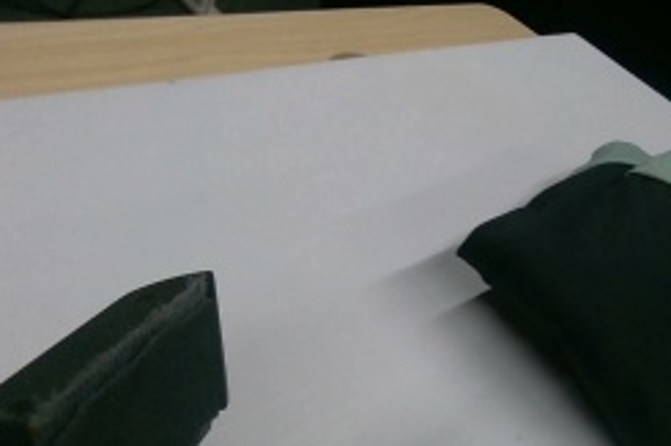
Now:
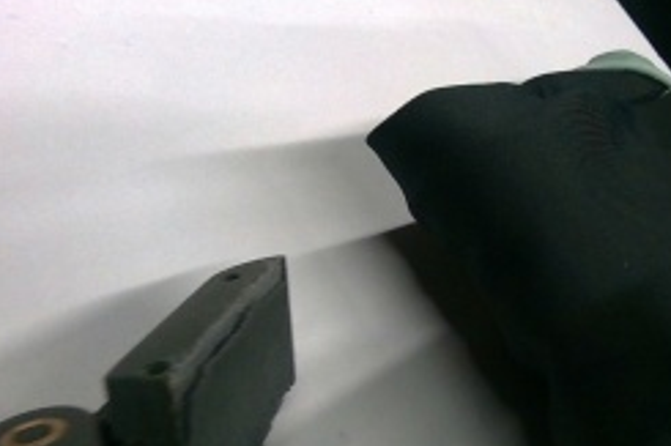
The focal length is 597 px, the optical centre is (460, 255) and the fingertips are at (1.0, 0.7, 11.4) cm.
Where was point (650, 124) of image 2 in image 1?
[612, 199]
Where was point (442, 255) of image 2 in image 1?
[511, 306]
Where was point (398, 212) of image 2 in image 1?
[480, 285]
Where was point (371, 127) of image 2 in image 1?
[456, 241]
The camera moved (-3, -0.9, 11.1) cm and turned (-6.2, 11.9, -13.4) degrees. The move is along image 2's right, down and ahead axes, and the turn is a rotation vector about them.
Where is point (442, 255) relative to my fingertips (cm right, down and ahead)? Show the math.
In image 1: (511, 306)
Lens distortion: small
Without the rotation = (511, 306) rotated by (6.2, -11.9, 13.4) degrees = (382, 238)
Disparity in x = 382 - 442 = -60 px
Pixels from centre = 382 - 460 = -78 px
Depth = (focal length * move right - pixels from centre * move ahead) / disparity = (597 * (-3) - (-78) * 11.1) / (-60) = (-1791 - (-865.8)) / (-60) = -925.2 / (-60) = 15.4 cm
Right of the camera = (x - centre x) * depth / focal length = (442 - 460) * 15.4 / 597 = -0.5 cm
Down from the camera = (y - centre y) * depth / focal length = (255 - 255) * 15.4 / 597 = 0.0 cm
From the fingertips = (right, down, depth) - fingertips = (-0.5, 0.0, 15.4) - (1.0, 0.7, 11.4) = (-1.5, -0.7, 4.0) cm
Between the fingers? no
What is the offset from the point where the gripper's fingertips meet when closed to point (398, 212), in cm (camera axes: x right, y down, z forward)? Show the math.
In image 1: (480, 285)
Lens distortion: small
Without the rotation = (480, 285) rotated by (6.2, -11.9, 13.4) degrees = (356, 210)
Disparity in x = 356 - 398 = -42 px
Pixels from centre = 356 - 460 = -104 px
Depth = (focal length * move right - pixels from centre * move ahead) / disparity = (597 * (-3) - (-104) * 11.1) / (-42) = (-1791 - (-1154.4)) / (-42) = -636.6 / (-42) = 15.2 cm
Right of the camera = (x - centre x) * depth / focal length = (398 - 460) * 15.2 / 597 = -1.6 cm
Down from the camera = (y - centre y) * depth / focal length = (212 - 255) * 15.2 / 597 = -1.1 cm
From the fingertips = (right, down, depth) - fingertips = (-1.6, -1.1, 15.2) - (1.0, 0.7, 11.4) = (-2.6, -1.8, 3.8) cm
Between the fingers? no
